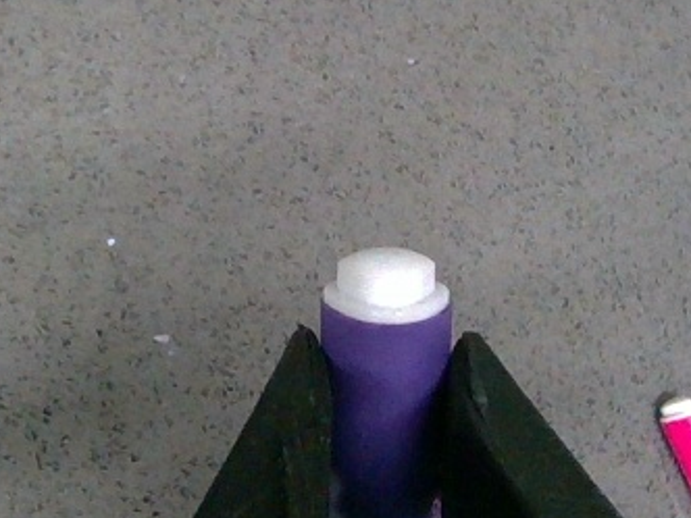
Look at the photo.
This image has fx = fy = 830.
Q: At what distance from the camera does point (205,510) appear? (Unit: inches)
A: 2.8 inches
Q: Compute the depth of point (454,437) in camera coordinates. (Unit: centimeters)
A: 8.5 centimeters
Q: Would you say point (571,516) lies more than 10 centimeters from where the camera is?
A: Nope
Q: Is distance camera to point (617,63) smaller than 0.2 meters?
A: Nope
